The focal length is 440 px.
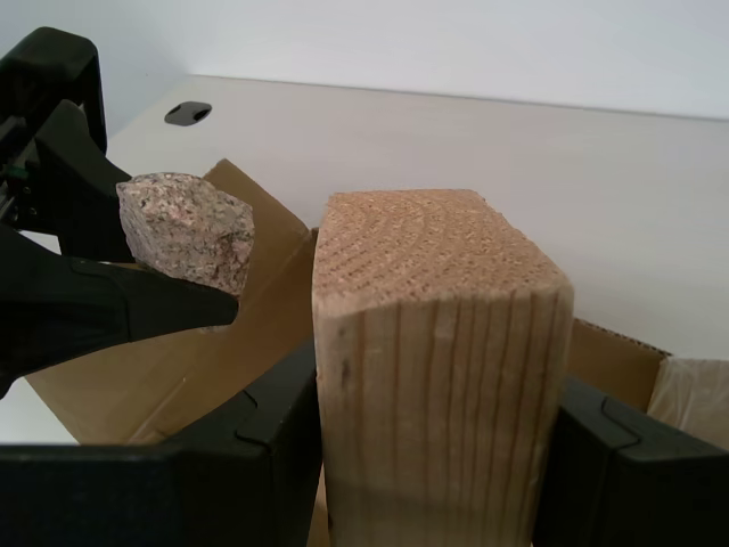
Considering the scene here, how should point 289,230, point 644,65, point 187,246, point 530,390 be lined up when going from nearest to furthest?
1. point 530,390
2. point 187,246
3. point 289,230
4. point 644,65

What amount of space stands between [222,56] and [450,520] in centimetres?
81.3

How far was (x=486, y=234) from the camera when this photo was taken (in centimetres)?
8.5

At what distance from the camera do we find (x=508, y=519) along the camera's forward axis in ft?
0.252

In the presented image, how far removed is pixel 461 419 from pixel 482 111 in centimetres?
51.3

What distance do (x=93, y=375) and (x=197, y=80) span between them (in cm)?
71.1

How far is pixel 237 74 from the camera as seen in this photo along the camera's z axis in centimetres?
74.3

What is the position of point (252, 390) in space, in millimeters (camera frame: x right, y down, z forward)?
(-21, 19, 74)

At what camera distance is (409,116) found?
54.9cm

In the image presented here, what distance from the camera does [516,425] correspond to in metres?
0.070

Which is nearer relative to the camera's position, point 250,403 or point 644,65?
point 250,403

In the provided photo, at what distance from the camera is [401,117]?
1.809 ft

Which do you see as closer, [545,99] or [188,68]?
[545,99]

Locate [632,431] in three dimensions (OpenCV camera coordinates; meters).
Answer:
(0.036, 0.022, 0.061)

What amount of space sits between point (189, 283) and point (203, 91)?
2.357 ft

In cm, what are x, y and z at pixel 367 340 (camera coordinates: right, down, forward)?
(-0.1, 0.9, 6.4)

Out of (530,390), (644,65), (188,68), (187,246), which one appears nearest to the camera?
(530,390)

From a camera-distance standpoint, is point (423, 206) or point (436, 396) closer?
point (436, 396)

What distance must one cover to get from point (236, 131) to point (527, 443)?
658 millimetres

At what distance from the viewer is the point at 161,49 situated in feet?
2.620

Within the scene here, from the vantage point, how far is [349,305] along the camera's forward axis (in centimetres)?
6.3

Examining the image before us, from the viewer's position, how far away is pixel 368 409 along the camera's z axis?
0.069 m
